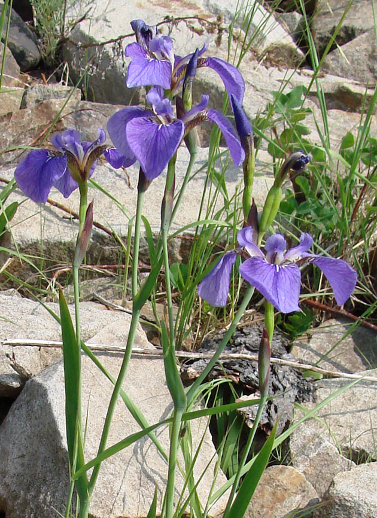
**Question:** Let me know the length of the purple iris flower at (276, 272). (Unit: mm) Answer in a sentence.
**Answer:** Along its longest axis, the purple iris flower at (276, 272) measures 75mm.

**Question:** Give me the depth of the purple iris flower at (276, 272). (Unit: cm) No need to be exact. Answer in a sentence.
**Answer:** Measured from the camera, the purple iris flower at (276, 272) is 41cm away.

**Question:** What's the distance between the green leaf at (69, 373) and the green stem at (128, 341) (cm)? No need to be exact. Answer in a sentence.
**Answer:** As the crow flies, the green leaf at (69, 373) to the green stem at (128, 341) is 4cm.

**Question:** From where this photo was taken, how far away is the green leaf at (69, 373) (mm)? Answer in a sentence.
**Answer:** The camera sees the green leaf at (69, 373) at a depth of 441mm.

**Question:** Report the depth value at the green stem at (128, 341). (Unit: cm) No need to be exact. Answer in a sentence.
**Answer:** The green stem at (128, 341) has a depth from the camera of 43cm.

